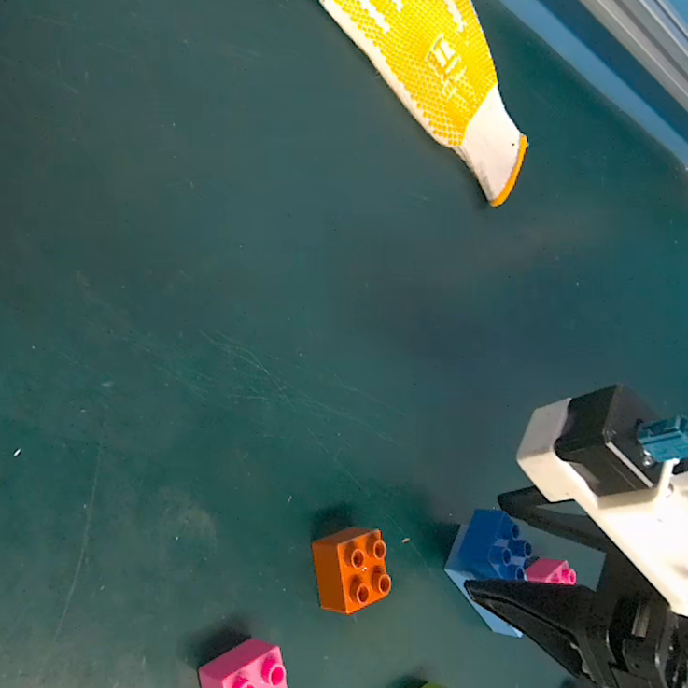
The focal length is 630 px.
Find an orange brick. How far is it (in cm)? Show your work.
Pixel: (347, 554)
Opposite edges: (316, 576), (385, 565)
Size in pixels = √((385 − 316)² + (576 − 565)²) = 70 px
Real size ≈ 3.6 cm
Distance from the camera = focal length × real size ÷ size in pixels = 630 × 3.6 ÷ 70 = 32.4 cm
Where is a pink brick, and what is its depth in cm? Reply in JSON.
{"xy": [241, 678], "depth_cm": 25.5}
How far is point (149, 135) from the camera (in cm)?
28.4
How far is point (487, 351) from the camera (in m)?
0.423
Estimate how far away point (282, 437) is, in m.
0.306
